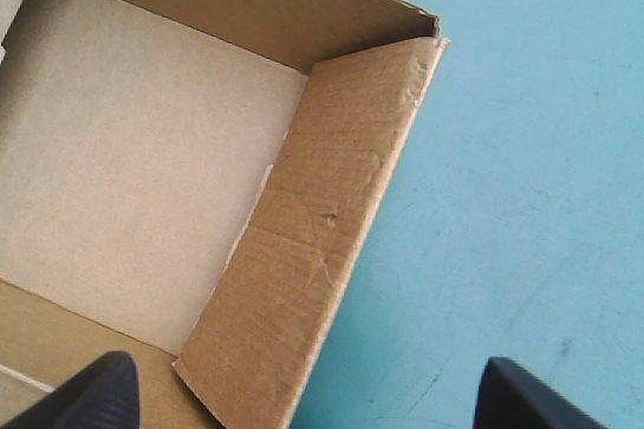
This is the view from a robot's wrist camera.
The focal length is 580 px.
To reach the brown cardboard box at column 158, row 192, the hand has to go left.
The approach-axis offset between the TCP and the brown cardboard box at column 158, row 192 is 0.220m.
